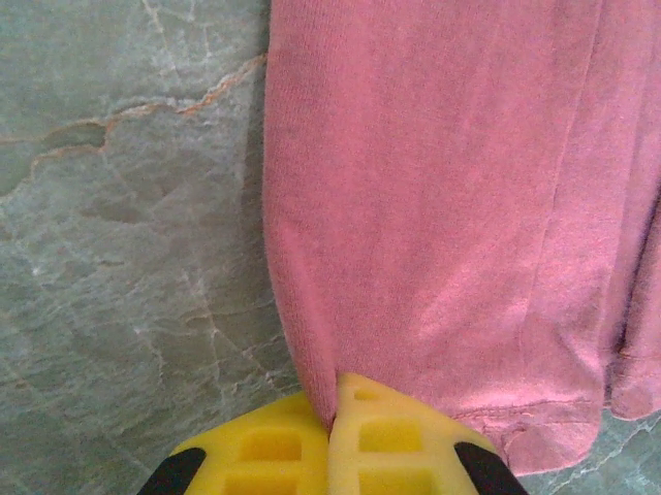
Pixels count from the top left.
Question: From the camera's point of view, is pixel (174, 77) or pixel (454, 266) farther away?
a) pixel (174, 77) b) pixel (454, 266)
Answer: b

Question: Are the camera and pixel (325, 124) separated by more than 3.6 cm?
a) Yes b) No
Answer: a

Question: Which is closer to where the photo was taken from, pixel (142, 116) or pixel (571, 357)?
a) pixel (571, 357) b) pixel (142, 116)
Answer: b

